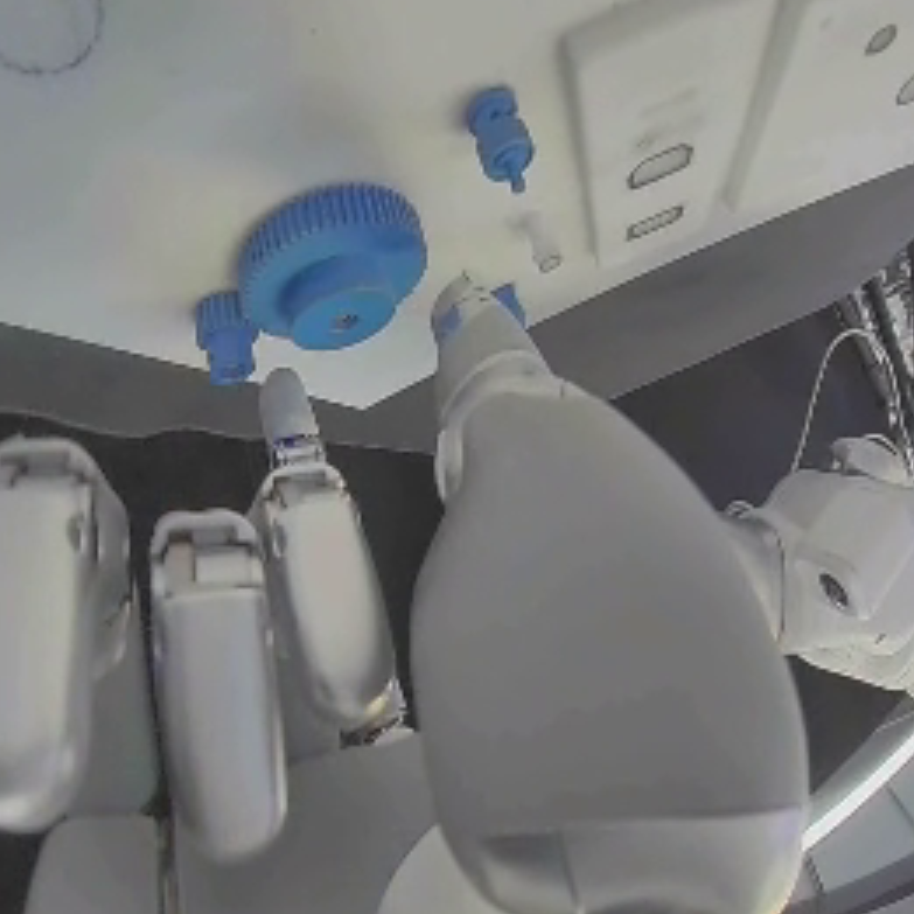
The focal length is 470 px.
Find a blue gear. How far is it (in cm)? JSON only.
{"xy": [330, 267], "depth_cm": 12.8}
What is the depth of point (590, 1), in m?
0.08
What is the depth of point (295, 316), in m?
0.14
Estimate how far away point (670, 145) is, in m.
0.13
